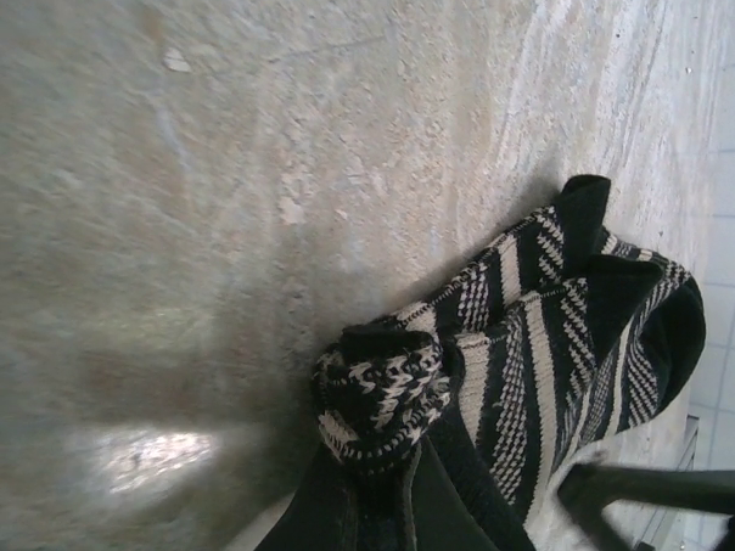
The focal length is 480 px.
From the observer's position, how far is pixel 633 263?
0.157 metres

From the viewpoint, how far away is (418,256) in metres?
0.115

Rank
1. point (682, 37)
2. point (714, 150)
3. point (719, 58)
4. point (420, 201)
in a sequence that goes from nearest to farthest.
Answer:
point (420, 201) < point (682, 37) < point (719, 58) < point (714, 150)

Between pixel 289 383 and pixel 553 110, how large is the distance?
0.419ft

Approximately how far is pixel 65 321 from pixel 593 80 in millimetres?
191

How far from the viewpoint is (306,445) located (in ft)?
0.316

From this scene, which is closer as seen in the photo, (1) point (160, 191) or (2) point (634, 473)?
(1) point (160, 191)

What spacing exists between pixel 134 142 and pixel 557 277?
0.126 meters

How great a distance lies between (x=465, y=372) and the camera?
115mm

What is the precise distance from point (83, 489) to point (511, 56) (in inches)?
5.53

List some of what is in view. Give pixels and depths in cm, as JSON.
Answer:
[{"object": "black-and-white striped sock", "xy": [550, 344], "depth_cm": 14.4}]

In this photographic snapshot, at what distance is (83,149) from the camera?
0.061 meters

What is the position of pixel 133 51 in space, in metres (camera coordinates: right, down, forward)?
(-0.032, -0.030, 0.063)

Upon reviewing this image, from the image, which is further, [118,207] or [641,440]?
[641,440]

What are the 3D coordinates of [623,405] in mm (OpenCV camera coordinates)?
(104, 53, 193)

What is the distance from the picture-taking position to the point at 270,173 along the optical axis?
0.082 m

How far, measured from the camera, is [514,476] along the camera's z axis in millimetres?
136

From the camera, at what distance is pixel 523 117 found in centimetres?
14.4
